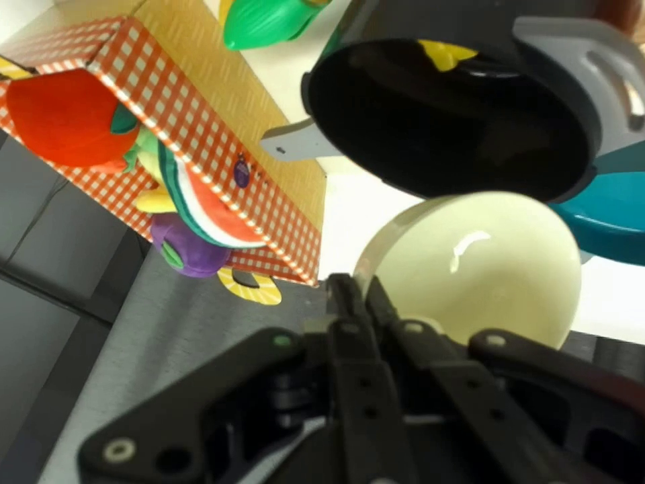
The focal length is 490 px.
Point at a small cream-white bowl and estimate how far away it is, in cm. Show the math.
Pixel: (486, 263)
Endpoints: (357, 265), (581, 271)
Apparent span = sqrt((581 - 357)**2 + (271 - 265)**2) = 224 px
True span ~ 7.8 cm
Distance = focal length * true span / apparent span = 490 * 7.8 / 224 = 17.1 cm
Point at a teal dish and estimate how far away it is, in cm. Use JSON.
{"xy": [627, 214], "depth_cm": 34.8}
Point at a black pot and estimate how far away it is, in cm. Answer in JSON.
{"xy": [453, 134], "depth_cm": 26.2}
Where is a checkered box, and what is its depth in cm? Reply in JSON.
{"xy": [224, 134], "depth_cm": 33.2}
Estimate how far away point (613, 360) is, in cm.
91.3
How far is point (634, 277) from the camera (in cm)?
40.4
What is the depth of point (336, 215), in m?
0.522
